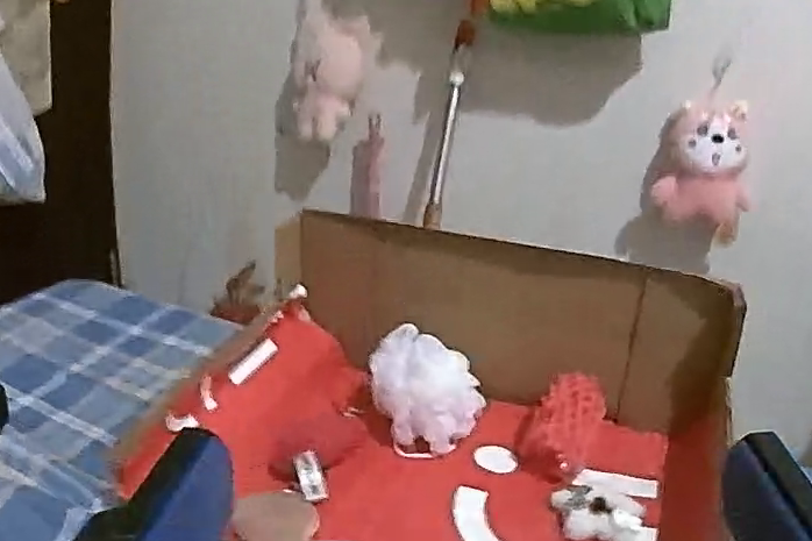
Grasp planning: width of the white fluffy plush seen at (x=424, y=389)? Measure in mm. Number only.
72

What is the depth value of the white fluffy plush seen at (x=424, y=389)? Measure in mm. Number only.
497

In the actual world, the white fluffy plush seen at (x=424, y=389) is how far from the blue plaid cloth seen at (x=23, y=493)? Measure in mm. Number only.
296

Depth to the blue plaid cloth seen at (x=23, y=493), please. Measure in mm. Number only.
399

